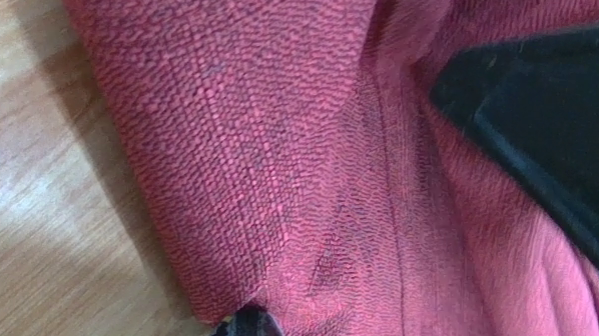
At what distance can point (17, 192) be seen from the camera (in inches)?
3.67

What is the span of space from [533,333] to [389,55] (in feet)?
0.272

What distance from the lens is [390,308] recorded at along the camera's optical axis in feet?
0.548

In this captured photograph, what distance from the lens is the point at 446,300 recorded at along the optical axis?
17.5cm

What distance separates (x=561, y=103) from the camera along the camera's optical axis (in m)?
0.117

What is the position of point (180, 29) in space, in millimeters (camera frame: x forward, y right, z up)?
(94, -17, 19)

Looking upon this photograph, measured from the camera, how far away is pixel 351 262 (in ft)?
0.496

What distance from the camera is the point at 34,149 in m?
0.094

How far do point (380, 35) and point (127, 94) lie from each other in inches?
2.39

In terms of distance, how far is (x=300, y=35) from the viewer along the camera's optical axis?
0.110 metres

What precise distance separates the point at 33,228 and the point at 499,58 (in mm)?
86

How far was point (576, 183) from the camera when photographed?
0.115 meters

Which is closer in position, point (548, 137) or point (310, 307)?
point (548, 137)

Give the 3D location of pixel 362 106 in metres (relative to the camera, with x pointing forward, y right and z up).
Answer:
(0.142, 0.013, 0.013)

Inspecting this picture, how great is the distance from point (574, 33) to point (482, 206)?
0.153 feet

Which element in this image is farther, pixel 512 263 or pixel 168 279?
pixel 512 263

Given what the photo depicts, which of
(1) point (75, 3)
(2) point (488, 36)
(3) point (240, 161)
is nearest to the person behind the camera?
(1) point (75, 3)

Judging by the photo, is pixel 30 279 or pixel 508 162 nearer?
pixel 30 279

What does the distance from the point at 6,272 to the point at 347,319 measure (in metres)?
0.085

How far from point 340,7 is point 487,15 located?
42 mm

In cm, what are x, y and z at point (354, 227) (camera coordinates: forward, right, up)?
(15.0, 1.2, -1.4)

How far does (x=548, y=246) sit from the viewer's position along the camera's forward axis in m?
0.152

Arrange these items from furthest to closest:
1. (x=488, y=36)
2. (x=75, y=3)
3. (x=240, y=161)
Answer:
(x=488, y=36) → (x=240, y=161) → (x=75, y=3)
